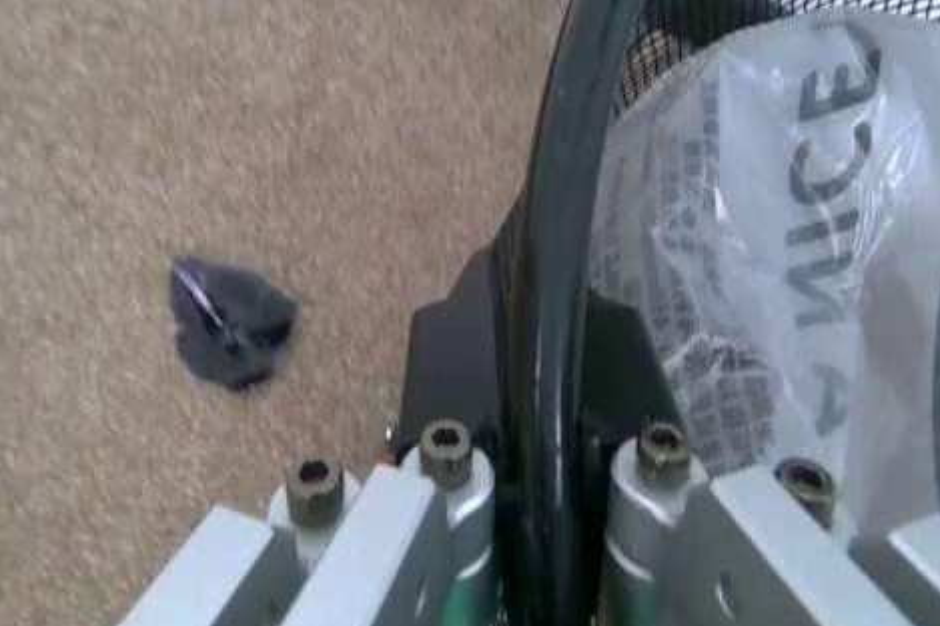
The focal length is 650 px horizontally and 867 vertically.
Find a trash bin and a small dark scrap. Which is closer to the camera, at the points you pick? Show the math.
Trash bin: at (564, 207), depth ≈ 10.2 cm
Small dark scrap: at (229, 324), depth ≈ 32.9 cm
Depths: 10.2 < 32.9
Closer: trash bin
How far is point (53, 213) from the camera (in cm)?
31.2
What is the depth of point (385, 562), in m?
0.072
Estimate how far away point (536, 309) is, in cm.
10.1
